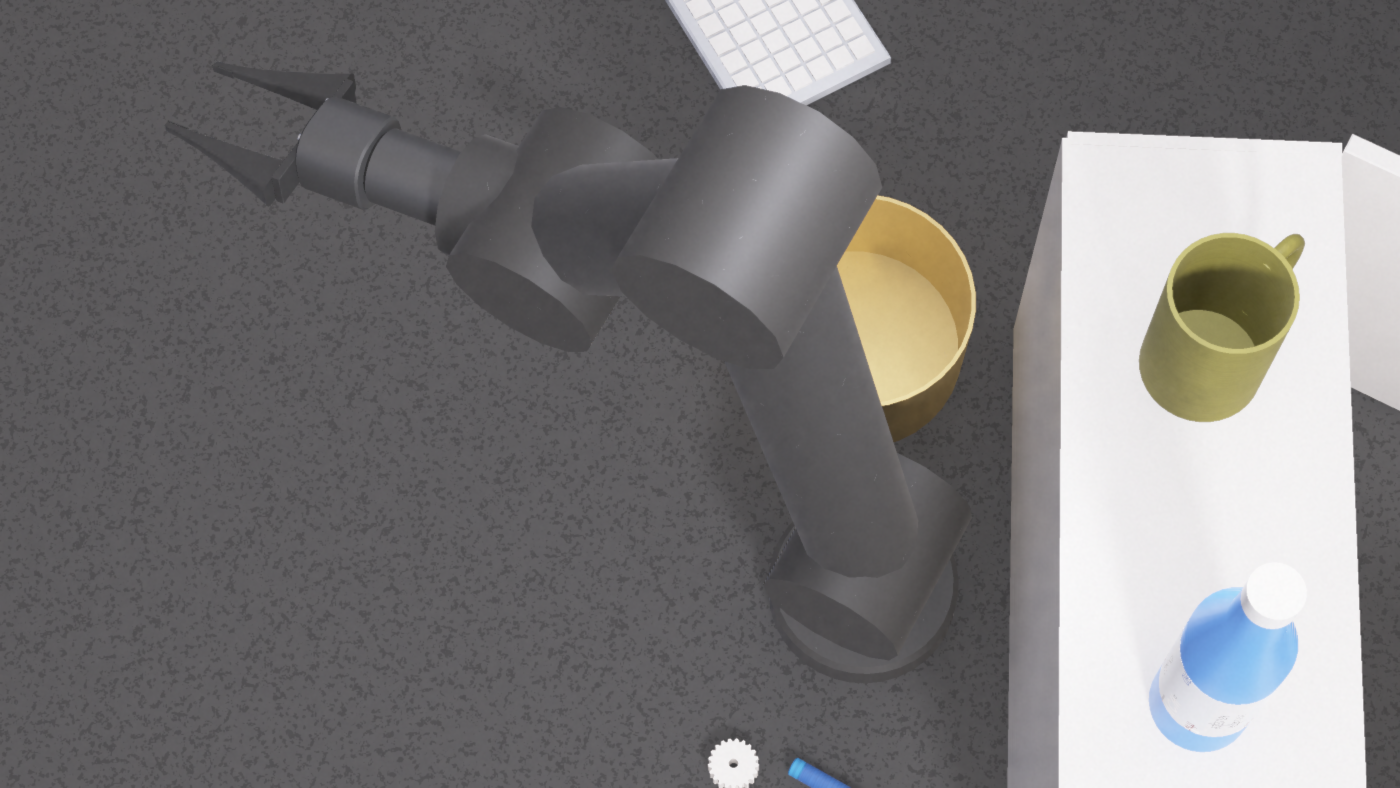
What is the distance between point (194, 236) and the mug at pixel (1224, 312), measured point to point? Tell me briefly. -> 0.83 m
I want to know how far point (554, 359) is from the camera. Tell me briefly. -> Maybe 1.90 m.
Distance of the bottle at pixel (1229, 660) from the lens? Answer in a sentence. -> It's 1.31 m away.
Is the gear at pixel (737, 757) nearer than 1 m to the camera or not? (Y/N) -> N
Depth estimate for the mug at pixel (1224, 312), please. Tell me briefly. -> About 1.54 m.
distance from camera to point (559, 61)? Tell me briefly. -> About 1.99 m from the camera.
